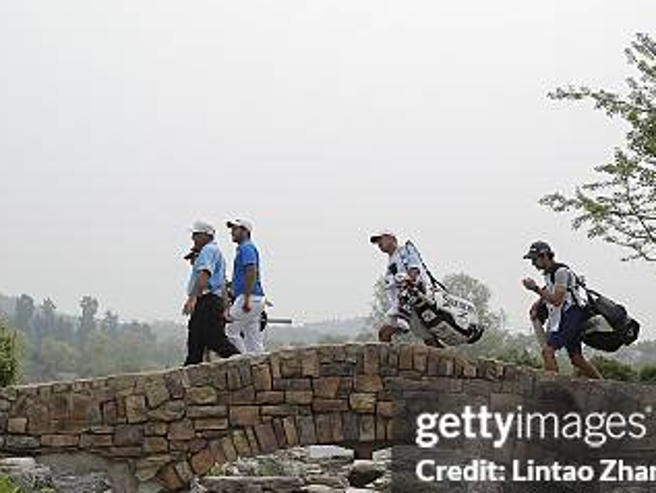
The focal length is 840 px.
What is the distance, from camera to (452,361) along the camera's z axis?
10085 millimetres

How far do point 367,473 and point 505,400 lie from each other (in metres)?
8.52

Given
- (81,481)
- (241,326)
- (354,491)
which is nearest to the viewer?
(81,481)

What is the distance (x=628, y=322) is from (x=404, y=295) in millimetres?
2542

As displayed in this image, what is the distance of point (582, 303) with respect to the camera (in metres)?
9.90

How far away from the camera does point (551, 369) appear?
407 inches

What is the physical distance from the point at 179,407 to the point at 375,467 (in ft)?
33.6

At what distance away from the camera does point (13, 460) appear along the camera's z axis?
7519 millimetres

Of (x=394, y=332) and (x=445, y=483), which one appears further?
(x=445, y=483)

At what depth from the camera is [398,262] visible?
10086mm

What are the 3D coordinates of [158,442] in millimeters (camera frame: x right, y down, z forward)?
(-1873, 2159, 9099)

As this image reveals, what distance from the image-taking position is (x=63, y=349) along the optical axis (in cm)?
6966

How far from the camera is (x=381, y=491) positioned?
16958mm

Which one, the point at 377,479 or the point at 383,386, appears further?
the point at 377,479

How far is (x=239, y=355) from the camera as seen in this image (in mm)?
9712

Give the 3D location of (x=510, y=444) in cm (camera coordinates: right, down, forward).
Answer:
(226, 248, 1055)

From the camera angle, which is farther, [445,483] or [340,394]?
[445,483]

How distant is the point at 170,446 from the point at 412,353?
3.01m

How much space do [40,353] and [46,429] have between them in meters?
62.3

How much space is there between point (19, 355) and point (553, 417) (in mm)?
9408

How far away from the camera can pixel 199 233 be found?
382 inches

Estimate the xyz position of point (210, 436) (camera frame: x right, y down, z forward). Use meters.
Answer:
(-1.32, 2.11, 9.23)

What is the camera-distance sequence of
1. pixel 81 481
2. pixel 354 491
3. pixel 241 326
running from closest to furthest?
pixel 81 481, pixel 241 326, pixel 354 491
